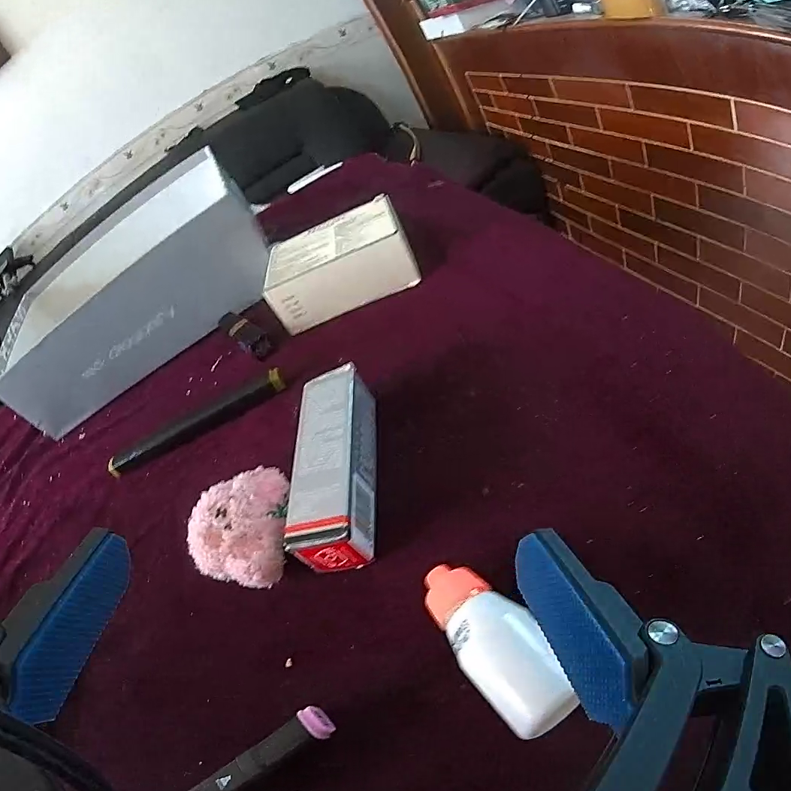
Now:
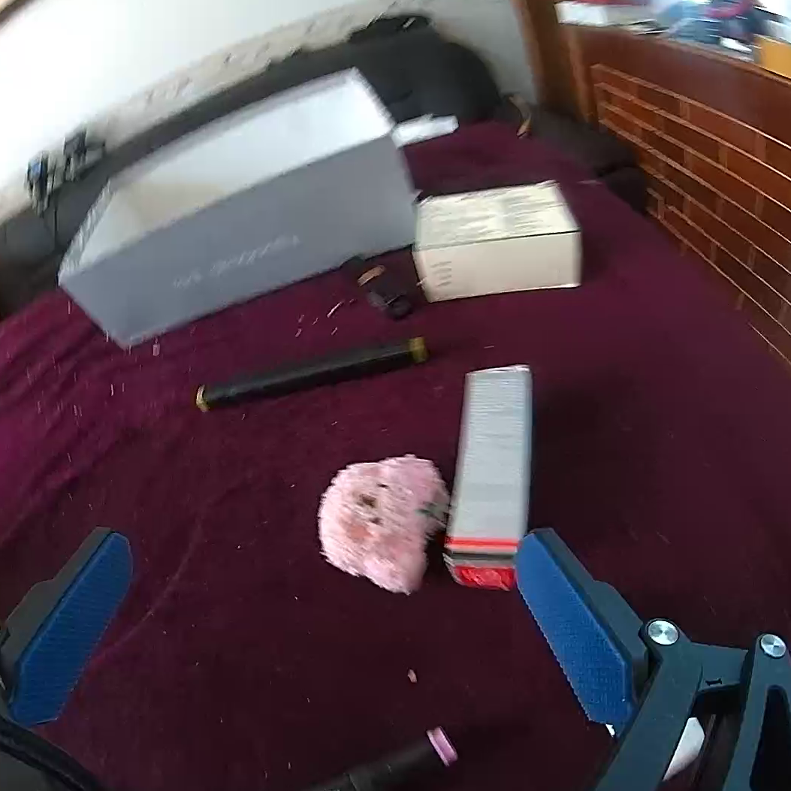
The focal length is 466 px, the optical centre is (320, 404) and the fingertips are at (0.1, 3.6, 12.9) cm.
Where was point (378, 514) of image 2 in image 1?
[228, 521]
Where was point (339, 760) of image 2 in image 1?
[227, 748]
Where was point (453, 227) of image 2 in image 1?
[295, 262]
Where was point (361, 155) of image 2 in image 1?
[207, 220]
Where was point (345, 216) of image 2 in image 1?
[207, 278]
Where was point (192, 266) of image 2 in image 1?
[94, 353]
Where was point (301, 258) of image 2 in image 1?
[183, 326]
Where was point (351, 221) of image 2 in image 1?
[215, 281]
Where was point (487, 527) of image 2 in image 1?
[318, 510]
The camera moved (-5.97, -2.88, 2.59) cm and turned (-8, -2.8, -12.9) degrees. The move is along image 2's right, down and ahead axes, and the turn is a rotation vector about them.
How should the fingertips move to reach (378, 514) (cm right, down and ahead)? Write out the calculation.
Match in image 1: (228, 521)
Lens distortion: small
With the camera's turn undone = (228, 521) rotated by (8, 2.8, 12.9) degrees = (237, 433)
Parallax in x = 237 - 378 = -141 px
Pixels from centre = 237 - 320 = -83 px
Depth = (focal length * move right - pixels from centre * move ahead) / parallax = (466 * (-5.97) - (-83) * 2.59) / (-141) = (-2782.02 - (-214.97)) / (-141) = -2567.05 / (-141) = 18.2 cm
Right of the camera = (x - centre x) * depth / focal length = (378 - 320) * 18.2 / 466 = 2.3 cm
Down from the camera = (y - centre y) * depth / focal length = (514 - 404) * 18.2 / 466 = 4.3 cm
From the fingertips = (right, down, depth) - fingertips = (2.3, 4.3, 18.2) - (0.1, 3.6, 12.9) = (2.2, 0.7, 5.3) cm
Between the fingers? no
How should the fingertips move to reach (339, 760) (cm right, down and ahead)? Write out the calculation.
Match in image 1: (227, 748)
Lens distortion: too large to triangulate
Estimated depth ≈ 13.8 cm
Right of the camera ≈ 0.7 cm
Down from the camera ≈ 13.5 cm
From the fingertips = (right, down, depth) - fingertips = (0.7, 13.5, 13.8) - (0.1, 3.6, 12.9) = (0.6, 9.9, 0.9) cm
Between the fingers? no
